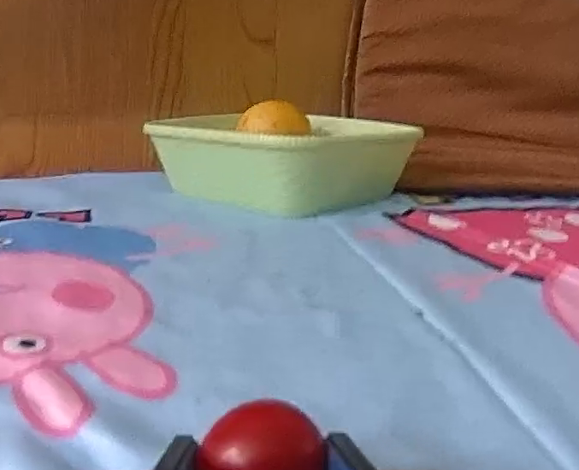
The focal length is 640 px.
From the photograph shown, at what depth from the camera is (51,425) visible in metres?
0.194

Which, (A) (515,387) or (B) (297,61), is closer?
(A) (515,387)

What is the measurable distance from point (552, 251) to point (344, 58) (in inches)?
12.74

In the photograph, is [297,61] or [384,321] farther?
[297,61]

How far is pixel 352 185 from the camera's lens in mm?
444

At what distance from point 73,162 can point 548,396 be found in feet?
1.545

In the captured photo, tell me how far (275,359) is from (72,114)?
412 millimetres

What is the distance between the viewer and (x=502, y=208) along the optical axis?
1.558 feet

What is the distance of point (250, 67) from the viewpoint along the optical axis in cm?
60.4

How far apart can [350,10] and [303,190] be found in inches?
10.93

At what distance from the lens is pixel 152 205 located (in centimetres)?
43.8

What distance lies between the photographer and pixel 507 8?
2.055ft

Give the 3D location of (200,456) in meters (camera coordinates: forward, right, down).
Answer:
(0.136, -0.020, 0.049)

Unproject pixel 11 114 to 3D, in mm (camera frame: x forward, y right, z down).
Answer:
(552, -258, -118)

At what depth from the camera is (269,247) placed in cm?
36.2

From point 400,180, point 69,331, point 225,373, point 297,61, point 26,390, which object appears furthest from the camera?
point 297,61

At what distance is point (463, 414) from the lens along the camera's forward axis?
21.7cm

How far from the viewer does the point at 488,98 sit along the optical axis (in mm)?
654

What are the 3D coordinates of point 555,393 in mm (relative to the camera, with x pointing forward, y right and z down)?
(232, 106, 61)

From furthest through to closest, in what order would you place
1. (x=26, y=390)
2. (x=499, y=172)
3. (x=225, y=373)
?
(x=499, y=172) > (x=225, y=373) > (x=26, y=390)

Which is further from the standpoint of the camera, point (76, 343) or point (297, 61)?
point (297, 61)

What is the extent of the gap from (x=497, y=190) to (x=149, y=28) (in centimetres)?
34.0

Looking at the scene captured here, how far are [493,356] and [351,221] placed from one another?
0.178 m
